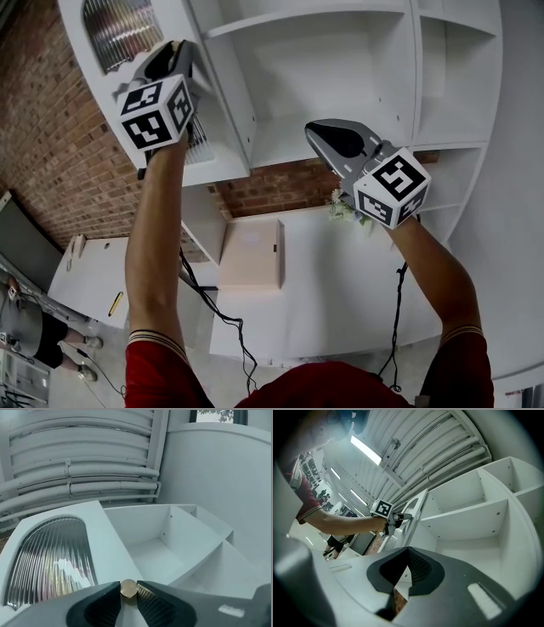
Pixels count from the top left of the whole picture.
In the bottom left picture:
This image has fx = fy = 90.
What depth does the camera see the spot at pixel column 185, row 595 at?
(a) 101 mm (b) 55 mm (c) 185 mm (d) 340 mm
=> b
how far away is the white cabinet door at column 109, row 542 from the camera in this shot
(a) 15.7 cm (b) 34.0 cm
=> a
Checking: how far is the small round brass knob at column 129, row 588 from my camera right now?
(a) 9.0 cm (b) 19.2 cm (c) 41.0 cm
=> a
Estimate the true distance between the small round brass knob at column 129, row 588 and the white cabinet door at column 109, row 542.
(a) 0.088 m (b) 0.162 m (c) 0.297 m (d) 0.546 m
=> a
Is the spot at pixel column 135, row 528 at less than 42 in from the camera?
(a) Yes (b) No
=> a
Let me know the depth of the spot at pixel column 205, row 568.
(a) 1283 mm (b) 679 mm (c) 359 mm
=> c
